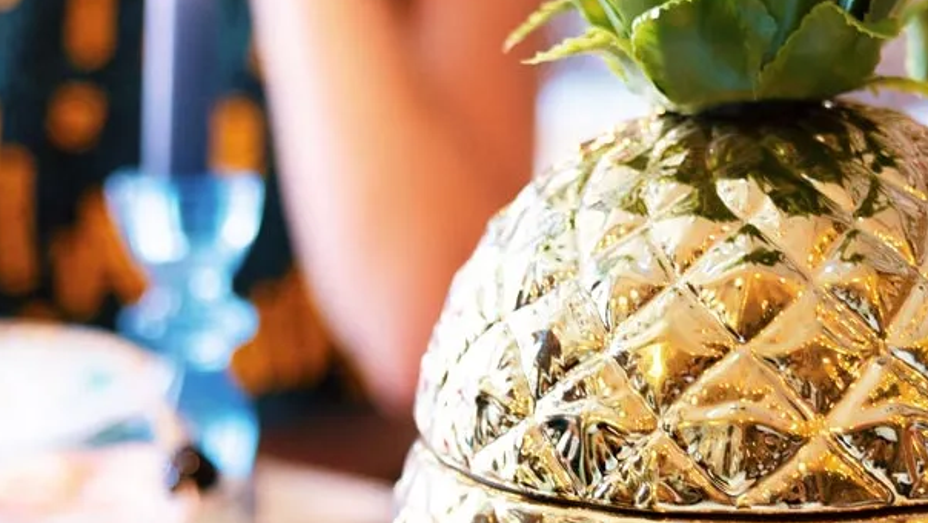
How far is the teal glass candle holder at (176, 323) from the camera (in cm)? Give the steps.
Opposite edges: (234, 172), (234, 483)
Real size ≈ 16.3 cm
Size in pixels = 483 - 172 = 311 px
Focal length ≈ 1960 px
Depth = focal length × real size / size in pixels = 1960 × 16.3 / 311 = 102.7 cm
